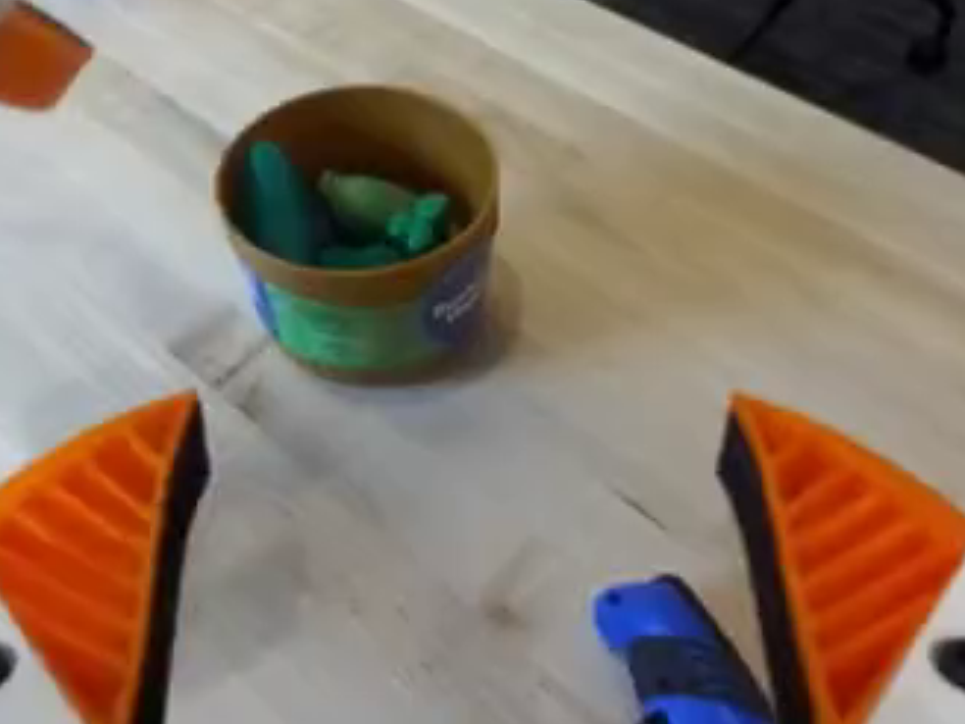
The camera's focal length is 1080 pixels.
Q1. I'm curious how wide the bucket is. Give it in millimeters. Roughly is fine.
A1. 131 millimetres

Q2. From the camera, how far is the bucket? Give it in millimeters. Roughly is fine.
A2. 517 millimetres

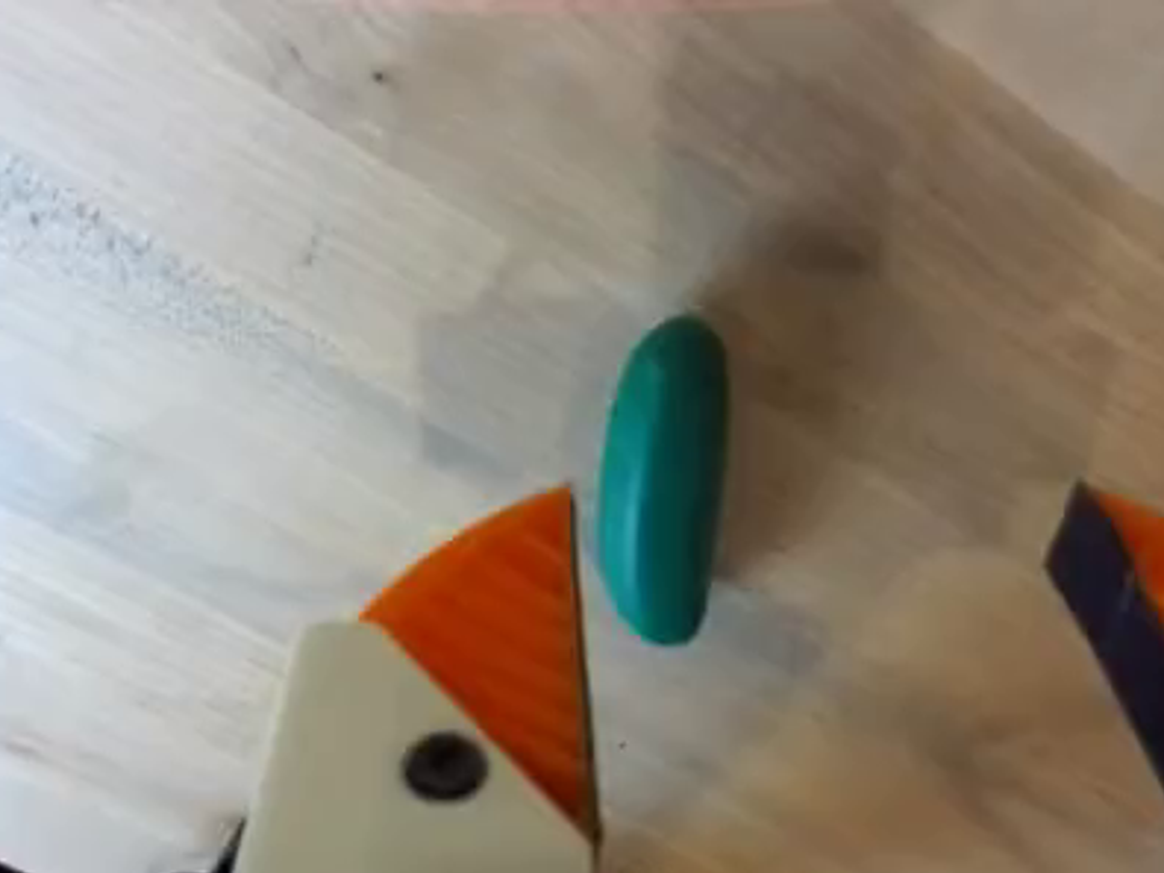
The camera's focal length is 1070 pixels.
Q3. I'm curious how wide the dark green toy vegetable is. Give it in millimeters. Roughly is fine.
A3. 30 millimetres

Q4. From the camera, how far is the dark green toy vegetable? Give it in millimeters. Roughly is fine.
A4. 256 millimetres

